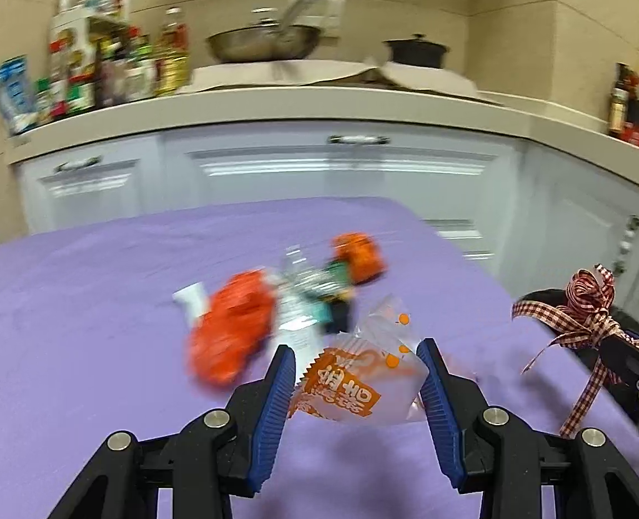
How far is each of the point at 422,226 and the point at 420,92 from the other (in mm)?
355

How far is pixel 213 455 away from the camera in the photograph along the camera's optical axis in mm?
65

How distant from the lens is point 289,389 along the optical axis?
0.109 meters

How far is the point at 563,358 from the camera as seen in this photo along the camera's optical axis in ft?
0.722

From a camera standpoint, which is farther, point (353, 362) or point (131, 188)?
point (131, 188)

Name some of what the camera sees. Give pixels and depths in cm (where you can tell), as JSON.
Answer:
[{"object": "ribbon", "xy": [587, 309], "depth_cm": 14.1}, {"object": "purple tablecloth", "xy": [45, 340]}]

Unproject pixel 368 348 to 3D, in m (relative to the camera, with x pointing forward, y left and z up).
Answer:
(0.110, -0.016, -0.030)

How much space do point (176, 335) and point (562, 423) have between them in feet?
0.965

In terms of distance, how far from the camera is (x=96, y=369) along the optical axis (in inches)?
8.35

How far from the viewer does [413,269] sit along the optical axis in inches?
13.53

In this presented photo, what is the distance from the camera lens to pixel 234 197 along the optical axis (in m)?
0.677

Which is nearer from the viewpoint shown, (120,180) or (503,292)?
(503,292)

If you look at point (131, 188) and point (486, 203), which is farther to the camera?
point (486, 203)

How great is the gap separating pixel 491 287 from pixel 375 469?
0.760 ft

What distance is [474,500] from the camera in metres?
0.134

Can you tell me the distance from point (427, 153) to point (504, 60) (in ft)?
1.865

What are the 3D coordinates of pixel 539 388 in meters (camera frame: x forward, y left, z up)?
(0.196, -0.157, -0.094)

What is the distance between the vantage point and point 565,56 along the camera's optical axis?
620 millimetres
